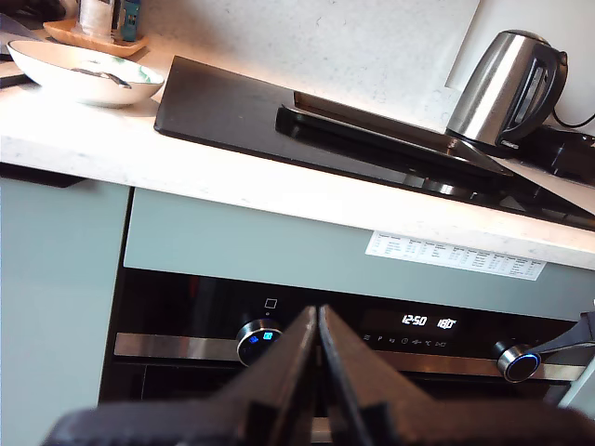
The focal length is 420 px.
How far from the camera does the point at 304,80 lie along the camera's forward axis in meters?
1.039

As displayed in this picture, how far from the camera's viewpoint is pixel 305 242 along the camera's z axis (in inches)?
14.86

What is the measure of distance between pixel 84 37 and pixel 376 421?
0.764m

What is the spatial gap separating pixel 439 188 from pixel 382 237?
0.144 m

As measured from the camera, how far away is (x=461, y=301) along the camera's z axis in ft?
1.514

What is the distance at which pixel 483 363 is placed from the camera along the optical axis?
0.530 metres

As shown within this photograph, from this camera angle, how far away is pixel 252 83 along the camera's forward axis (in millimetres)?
843

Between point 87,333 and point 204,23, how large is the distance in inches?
31.31

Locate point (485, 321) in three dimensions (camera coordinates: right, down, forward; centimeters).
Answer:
(20.7, 10.5, 49.2)

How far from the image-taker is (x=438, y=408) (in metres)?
0.056

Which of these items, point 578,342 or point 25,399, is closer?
point 25,399

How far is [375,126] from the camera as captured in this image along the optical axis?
2.579 ft

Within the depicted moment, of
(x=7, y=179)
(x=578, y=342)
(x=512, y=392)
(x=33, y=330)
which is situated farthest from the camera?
(x=512, y=392)

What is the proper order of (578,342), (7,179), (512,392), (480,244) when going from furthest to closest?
(512,392)
(578,342)
(480,244)
(7,179)

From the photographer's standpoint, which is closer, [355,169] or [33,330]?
[33,330]

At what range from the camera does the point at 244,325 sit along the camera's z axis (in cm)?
41.7

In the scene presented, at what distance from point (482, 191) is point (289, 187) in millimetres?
310

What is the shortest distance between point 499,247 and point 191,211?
0.969 ft

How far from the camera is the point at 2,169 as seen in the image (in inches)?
11.36

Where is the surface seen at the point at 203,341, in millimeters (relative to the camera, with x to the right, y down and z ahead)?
(-103, 109, 415)

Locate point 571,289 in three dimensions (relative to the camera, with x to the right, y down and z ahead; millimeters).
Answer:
(302, 67, 485)

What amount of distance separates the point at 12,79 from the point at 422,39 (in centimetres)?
91.8

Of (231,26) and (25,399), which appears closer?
(25,399)
